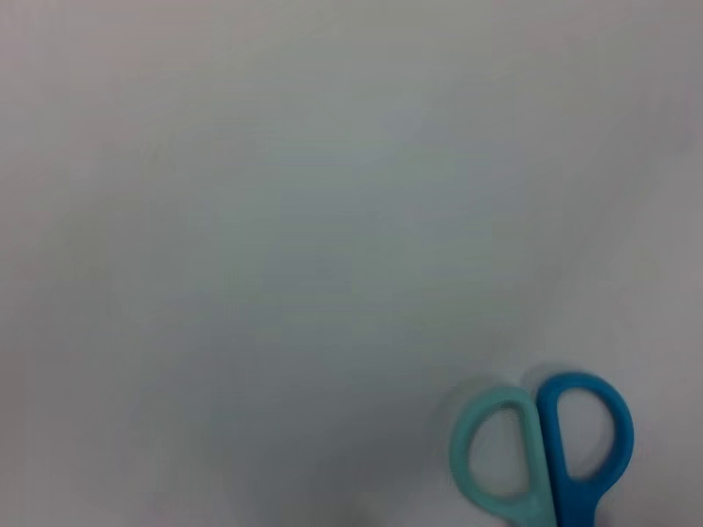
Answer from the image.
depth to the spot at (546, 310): 19 centimeters
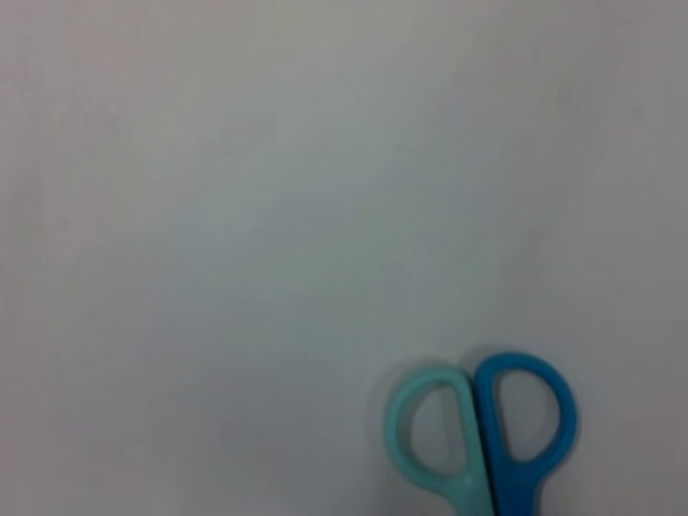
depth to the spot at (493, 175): 19 centimeters
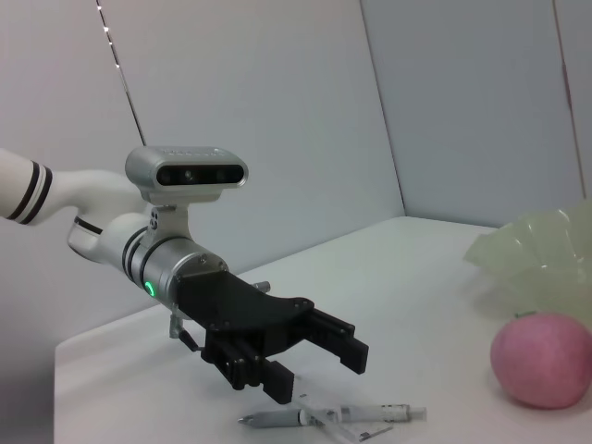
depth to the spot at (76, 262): 81 centimeters
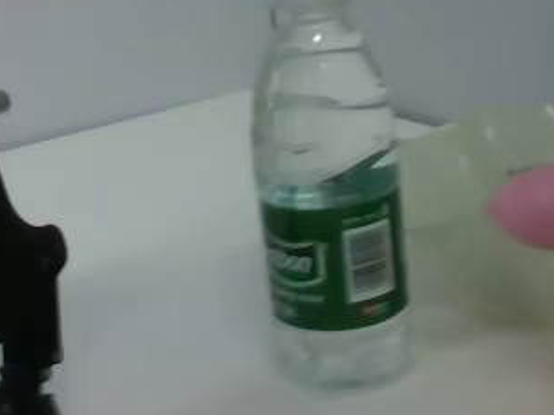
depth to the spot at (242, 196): 72 centimeters
